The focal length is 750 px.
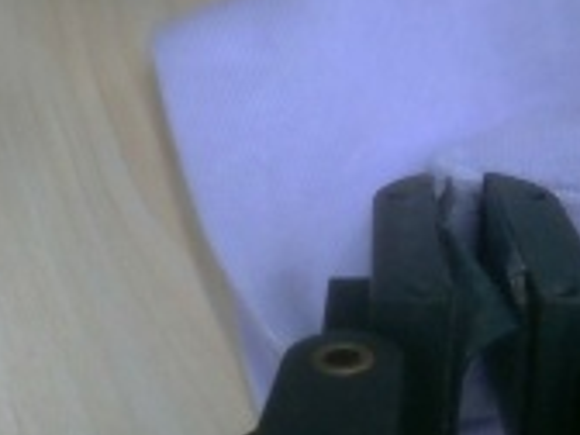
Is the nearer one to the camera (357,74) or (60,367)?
(357,74)

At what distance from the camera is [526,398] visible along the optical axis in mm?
66

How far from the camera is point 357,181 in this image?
0.336 feet

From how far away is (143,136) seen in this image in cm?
14.2

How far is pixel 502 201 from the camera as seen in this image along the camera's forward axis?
8.1cm

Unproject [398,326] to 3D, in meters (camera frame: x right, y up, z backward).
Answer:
(0.010, -0.010, -0.067)

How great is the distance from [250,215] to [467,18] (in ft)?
0.140

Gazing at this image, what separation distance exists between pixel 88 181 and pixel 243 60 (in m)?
0.036

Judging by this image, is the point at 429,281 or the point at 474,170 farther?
the point at 474,170

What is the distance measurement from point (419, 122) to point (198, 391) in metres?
0.058

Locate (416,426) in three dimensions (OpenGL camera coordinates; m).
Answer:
(0.011, -0.018, -0.066)

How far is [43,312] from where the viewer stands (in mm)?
135

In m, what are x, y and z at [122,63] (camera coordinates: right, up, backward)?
(-0.031, 0.030, -0.148)

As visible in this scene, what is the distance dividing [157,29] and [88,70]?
0.050 ft

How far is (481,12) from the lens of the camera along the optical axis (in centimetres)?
10.4

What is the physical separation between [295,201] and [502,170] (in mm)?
29

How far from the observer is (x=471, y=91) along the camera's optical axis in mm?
101

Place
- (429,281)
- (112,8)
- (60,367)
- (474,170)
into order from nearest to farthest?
(429,281)
(474,170)
(60,367)
(112,8)

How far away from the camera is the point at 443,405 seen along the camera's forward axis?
6.6cm

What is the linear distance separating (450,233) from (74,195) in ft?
0.261

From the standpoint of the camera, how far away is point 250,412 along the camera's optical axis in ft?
0.406

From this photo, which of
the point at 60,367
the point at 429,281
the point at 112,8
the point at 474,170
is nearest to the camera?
the point at 429,281

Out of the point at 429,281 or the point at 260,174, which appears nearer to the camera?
the point at 429,281
